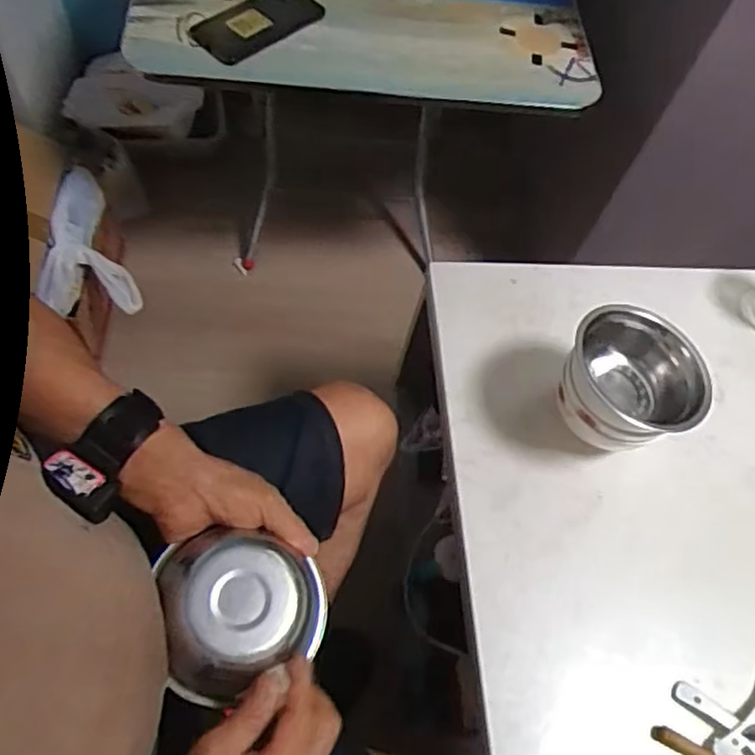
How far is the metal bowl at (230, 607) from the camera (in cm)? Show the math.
Opposite edges: (222, 526), (222, 709)
Physical size ≈ 12.8 cm
Size in the image = 709 − 526 = 183 px
Focal length ≈ 670 px
Depth = focal length × physical size ÷ size in the image = 670 × 12.8 ÷ 183 = 46.9 cm
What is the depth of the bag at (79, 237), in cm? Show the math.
Opposite edges: (74, 165), (131, 315)
Physical size ≈ 23.5 cm
Size in the image = √((131 − 74)² + (315 − 165)²) = 160 px
Depth = focal length × physical size ÷ size in the image = 670 × 23.5 ÷ 160 = 98.4 cm
